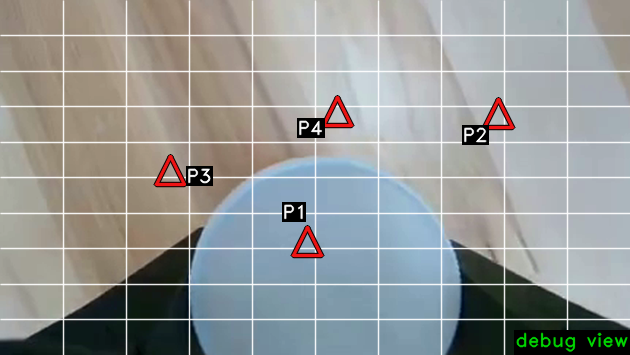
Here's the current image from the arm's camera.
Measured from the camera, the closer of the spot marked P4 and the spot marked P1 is the spot marked P1.
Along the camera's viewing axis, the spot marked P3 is 13.3 cm out.
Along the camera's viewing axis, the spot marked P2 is 13.7 cm out.
